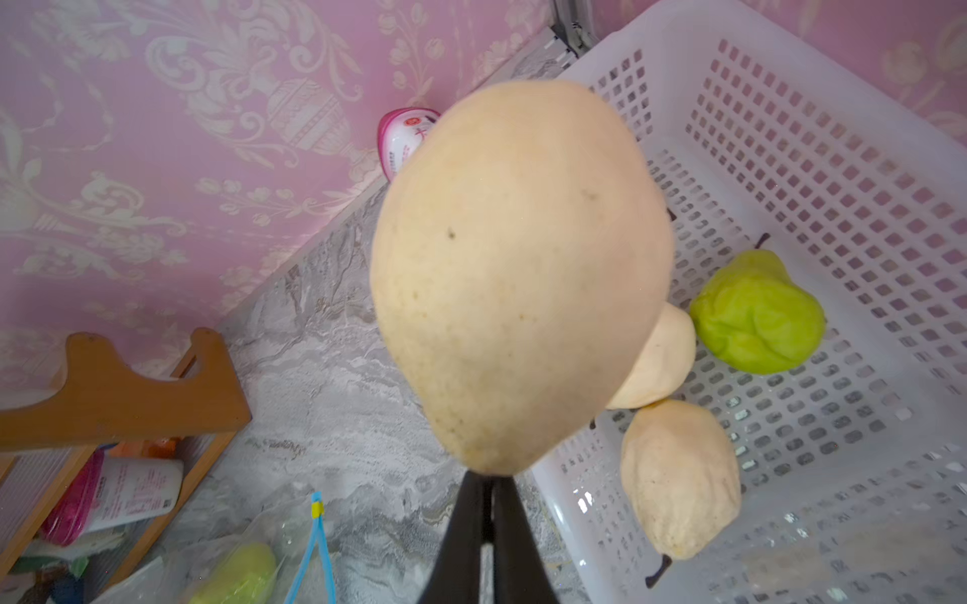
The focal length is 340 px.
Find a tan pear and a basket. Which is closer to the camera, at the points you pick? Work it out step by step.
Tan pear: pixel (518, 272), depth ≈ 7.4 cm
Basket: pixel (837, 157), depth ≈ 21.0 cm
Compare the depths: 7.4 < 21.0
Closer to the camera: tan pear
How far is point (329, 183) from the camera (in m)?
0.489
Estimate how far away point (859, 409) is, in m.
0.229
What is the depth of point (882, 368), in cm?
22.9
